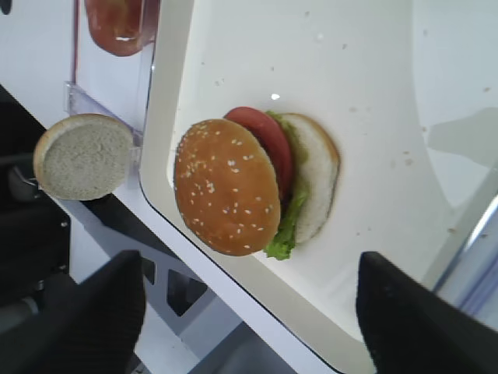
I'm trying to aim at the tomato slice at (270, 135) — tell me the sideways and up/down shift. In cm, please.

1.2 cm to the right, then 1.3 cm up

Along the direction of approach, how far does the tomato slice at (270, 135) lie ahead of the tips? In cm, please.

11.9 cm

